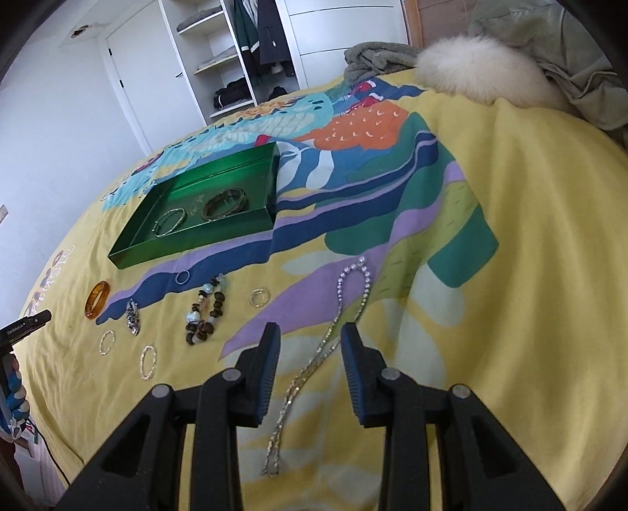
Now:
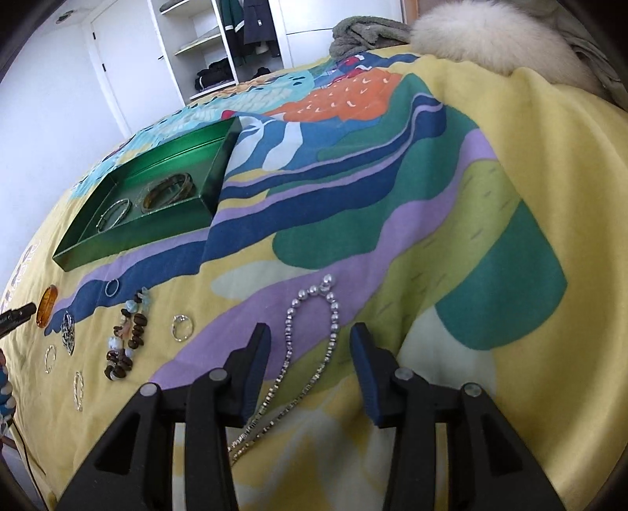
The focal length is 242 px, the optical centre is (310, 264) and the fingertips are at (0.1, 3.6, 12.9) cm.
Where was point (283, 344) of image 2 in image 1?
[336, 300]
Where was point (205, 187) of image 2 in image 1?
[266, 201]
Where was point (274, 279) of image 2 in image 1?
[328, 261]
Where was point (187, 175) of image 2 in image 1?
[241, 190]
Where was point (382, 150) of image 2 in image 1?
[395, 174]
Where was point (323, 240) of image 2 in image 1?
[358, 236]
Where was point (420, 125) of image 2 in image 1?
[420, 157]
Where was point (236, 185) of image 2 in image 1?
[289, 200]
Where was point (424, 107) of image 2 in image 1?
[423, 143]
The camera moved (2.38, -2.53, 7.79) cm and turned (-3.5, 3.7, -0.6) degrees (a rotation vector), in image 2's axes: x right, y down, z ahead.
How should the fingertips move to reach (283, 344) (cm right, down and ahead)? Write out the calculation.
In image 1: (336, 300)
Lens distortion: small
Without the rotation = (336, 300) rotated by (3.5, -3.7, 0.6) degrees = (320, 285)
Parallax in y = 285 − 344 = -59 px
Pixels from centre = 285 − 264 = 21 px
Depth = (focal length × move down − pixels from centre × move ahead) ÷ parallax = (242 × (-2.53) − 21 × 7.79) ÷ (-59) = (-612.26 − 163.59) ÷ (-59) = -775.85 ÷ (-59) = 13.2 cm
Right of the camera = (x − centre x) × depth ÷ focal length = (283 − 310) × 13.2 ÷ 242 = -1.5 cm
Down from the camera = (y − centre y) × depth ÷ focal length = (344 − 264) × 13.2 ÷ 242 = 4.4 cm
From the fingertips = (right, down, depth) − fingertips = (-1.5, 4.4, 13.2) − (0.1, 3.6, 12.9) = (-1.6, 0.8, 0.3) cm
If I closed now, would that point be between the fingertips? yes
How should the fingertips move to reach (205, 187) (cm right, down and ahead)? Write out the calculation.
In image 1: (266, 201)
Lens distortion: too large to triangulate
Depth ≈ 19.0 cm
Right of the camera ≈ -9.3 cm
Down from the camera ≈ -6.8 cm
From the fingertips = (right, down, depth) − fingertips = (-9.3, -6.8, 19.0) − (0.1, 3.6, 12.9) = (-9.4, -10.4, 6.1) cm
If I closed now, would that point be between the fingertips? no
